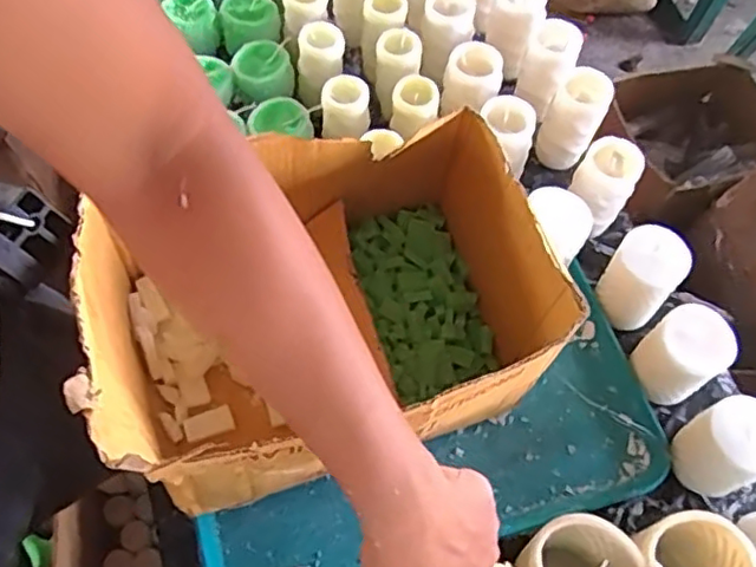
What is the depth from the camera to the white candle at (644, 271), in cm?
72.0
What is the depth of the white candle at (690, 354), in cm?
67.6
